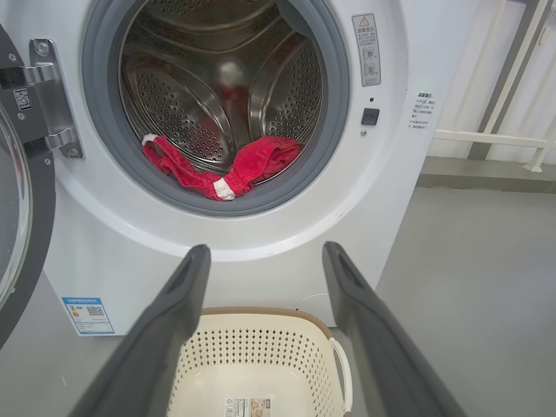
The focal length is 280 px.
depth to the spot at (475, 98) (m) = 1.250
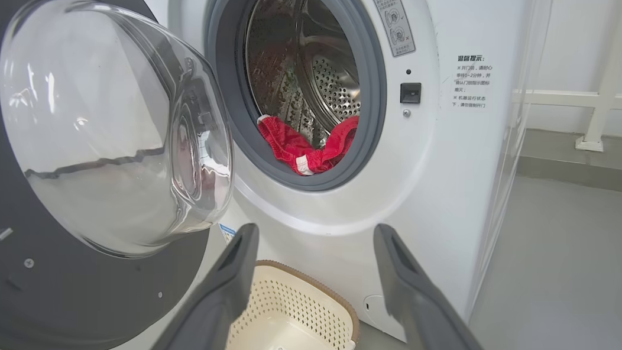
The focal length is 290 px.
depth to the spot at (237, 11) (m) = 0.465
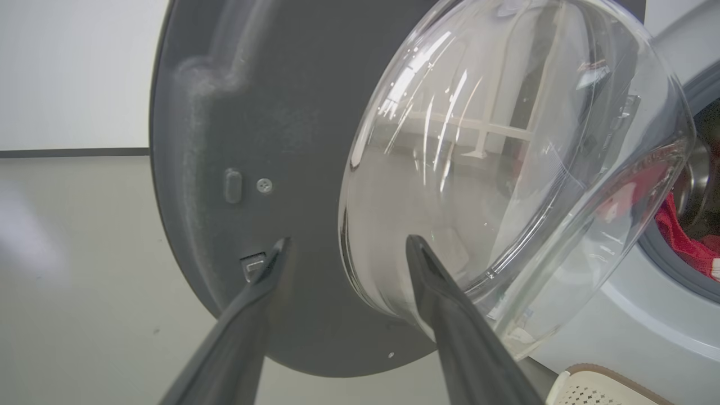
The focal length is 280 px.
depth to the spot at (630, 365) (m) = 0.427
